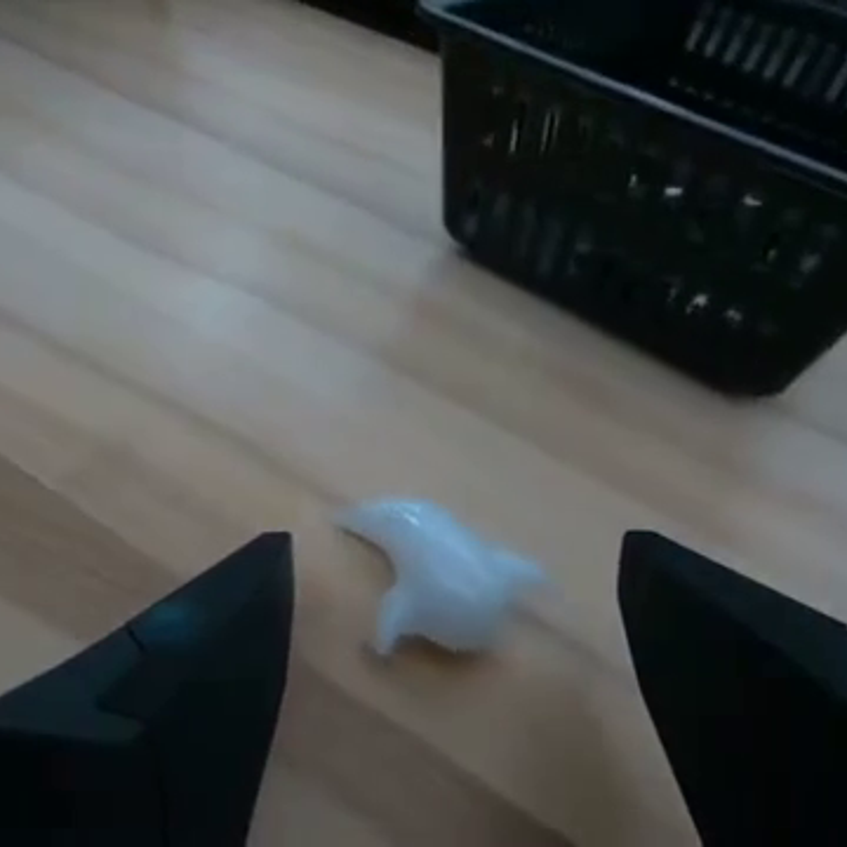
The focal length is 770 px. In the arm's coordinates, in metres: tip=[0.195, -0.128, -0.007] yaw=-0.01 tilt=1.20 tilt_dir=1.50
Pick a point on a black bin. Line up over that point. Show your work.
Black bin: at (723, 156)
Where the gripper would land: (457, 556)
Offset right in the image ~ 0.042 m
Offset up in the image ~ 0.062 m
Image right, in the arm's axes = (cos(yaw), sin(yaw)) = (cos(-0.01), sin(-0.01)) = (1.000, -0.010)
Image up, in the arm's axes = (-sin(yaw), cos(yaw)) = (0.010, 1.000)
Move = offset right * image right + offset up * image up = 0.042 * (1.000, -0.010) + 0.062 * (0.010, 1.000) = (0.043, 0.062) m
Goal = tip + move = (0.195, -0.128) + (0.043, 0.062) = (0.238, -0.066) m
Distance to move = sqrt(0.043**2 + 0.062**2) = 0.075 m
Lined up to begin with (within 0.02 m)? 0.075 >= 0.02, so no
